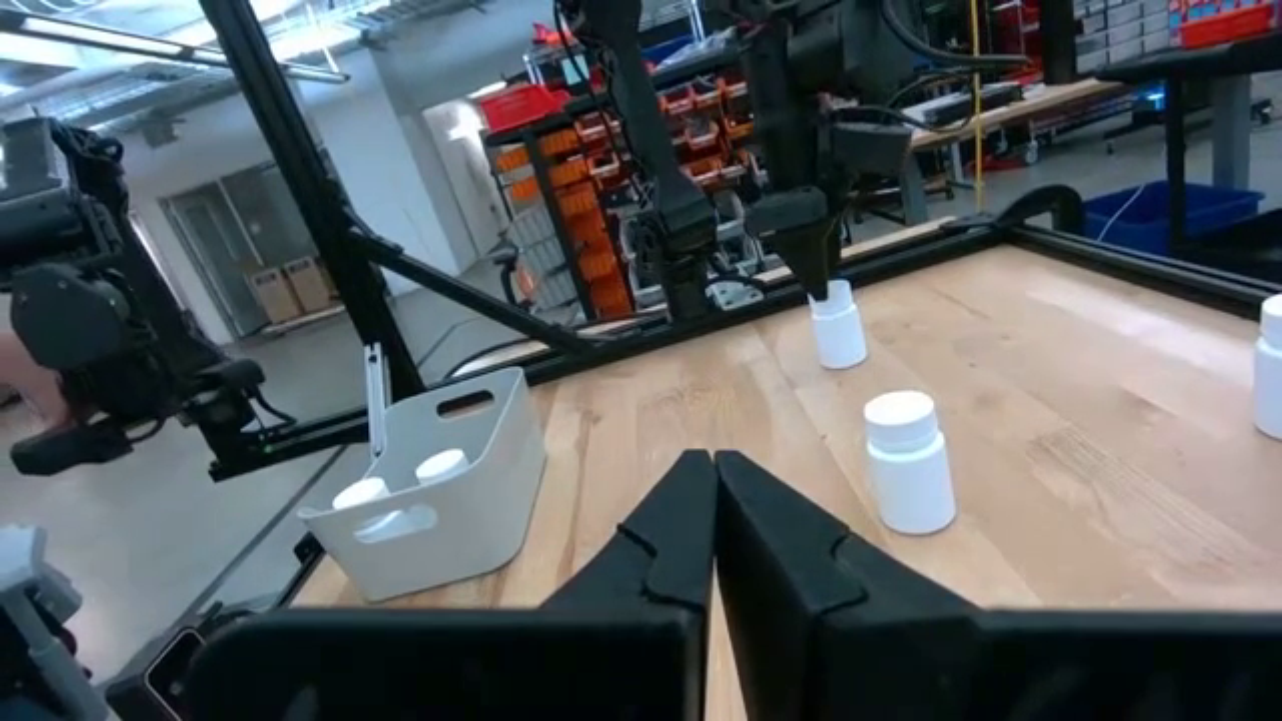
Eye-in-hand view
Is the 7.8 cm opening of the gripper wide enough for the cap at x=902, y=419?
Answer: yes
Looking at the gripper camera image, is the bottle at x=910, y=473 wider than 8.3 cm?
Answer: no
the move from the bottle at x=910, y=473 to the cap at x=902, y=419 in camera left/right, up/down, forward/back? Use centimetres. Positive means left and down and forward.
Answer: [0.7, -2.9, -0.6]
